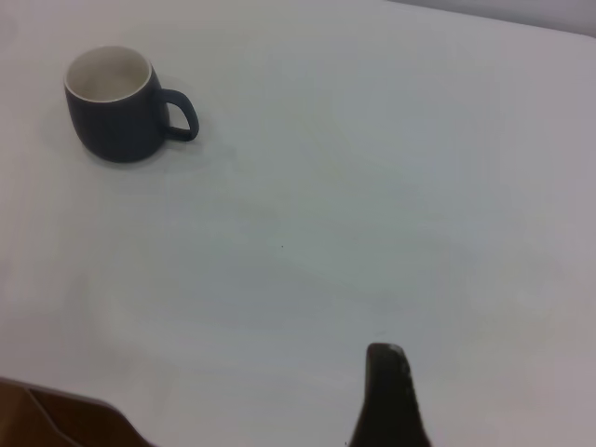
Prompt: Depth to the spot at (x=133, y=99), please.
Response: 52.2cm

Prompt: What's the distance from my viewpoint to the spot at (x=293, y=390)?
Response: 46.9cm

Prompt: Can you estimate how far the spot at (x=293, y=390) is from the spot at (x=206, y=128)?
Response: 30.2cm

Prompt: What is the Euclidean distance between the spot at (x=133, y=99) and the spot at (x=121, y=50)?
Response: 4.8cm

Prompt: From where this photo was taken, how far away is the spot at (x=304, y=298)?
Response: 51.3cm

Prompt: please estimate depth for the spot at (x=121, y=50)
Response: 52.9cm

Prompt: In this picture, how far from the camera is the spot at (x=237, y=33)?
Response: 70.1cm

